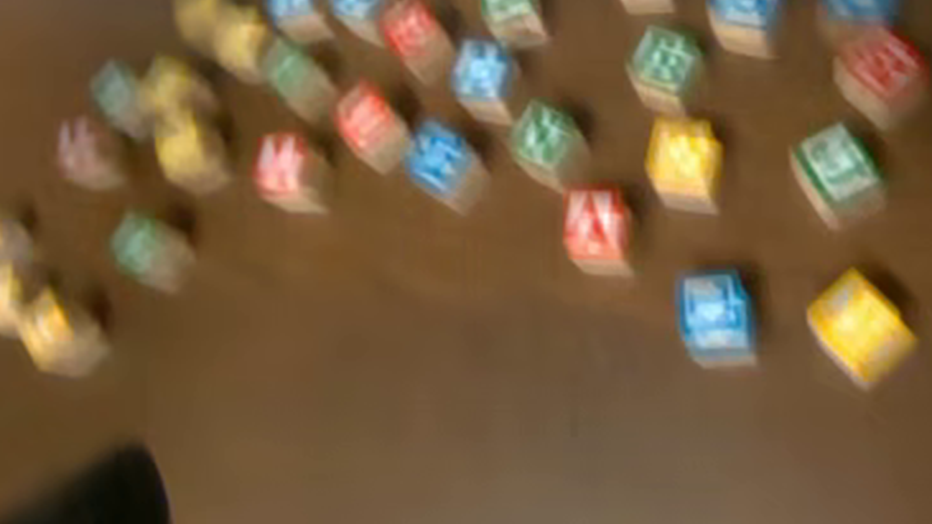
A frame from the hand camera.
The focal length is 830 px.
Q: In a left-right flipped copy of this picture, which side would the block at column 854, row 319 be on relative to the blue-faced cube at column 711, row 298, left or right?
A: Left.
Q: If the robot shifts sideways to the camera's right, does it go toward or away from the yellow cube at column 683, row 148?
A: Toward.
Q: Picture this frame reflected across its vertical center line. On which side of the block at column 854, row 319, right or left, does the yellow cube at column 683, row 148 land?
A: Right.
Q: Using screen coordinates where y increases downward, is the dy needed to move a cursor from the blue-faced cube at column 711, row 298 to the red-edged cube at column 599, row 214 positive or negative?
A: Negative.
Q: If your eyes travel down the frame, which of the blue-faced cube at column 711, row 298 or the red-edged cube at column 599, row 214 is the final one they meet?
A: The blue-faced cube.
